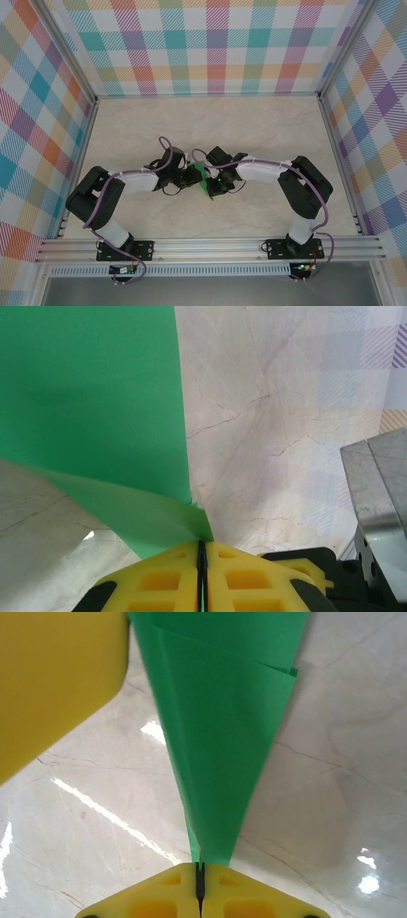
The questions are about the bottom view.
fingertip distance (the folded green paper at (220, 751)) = 3.8 centimetres
